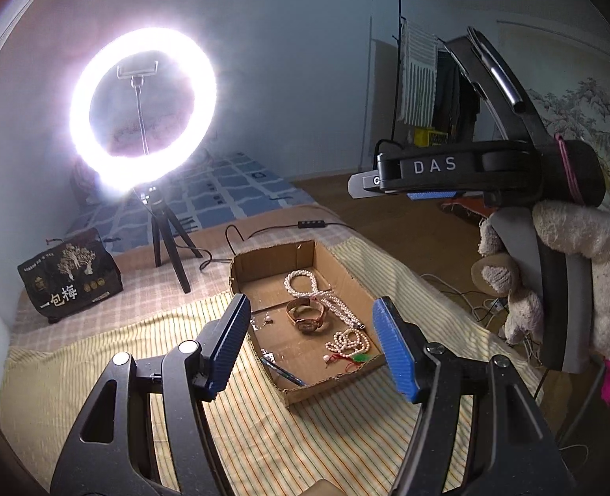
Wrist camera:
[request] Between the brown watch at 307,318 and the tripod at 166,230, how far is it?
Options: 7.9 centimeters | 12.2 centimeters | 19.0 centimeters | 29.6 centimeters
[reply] 29.6 centimeters
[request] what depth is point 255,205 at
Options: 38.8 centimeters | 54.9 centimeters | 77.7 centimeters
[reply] 77.7 centimeters
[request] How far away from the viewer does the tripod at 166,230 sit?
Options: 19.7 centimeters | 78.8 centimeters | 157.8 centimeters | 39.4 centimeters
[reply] 39.4 centimeters
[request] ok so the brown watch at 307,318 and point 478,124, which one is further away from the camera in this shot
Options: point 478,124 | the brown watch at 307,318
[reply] point 478,124
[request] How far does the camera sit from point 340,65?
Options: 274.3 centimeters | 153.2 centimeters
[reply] 153.2 centimeters
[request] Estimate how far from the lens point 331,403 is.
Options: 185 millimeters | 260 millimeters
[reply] 260 millimeters
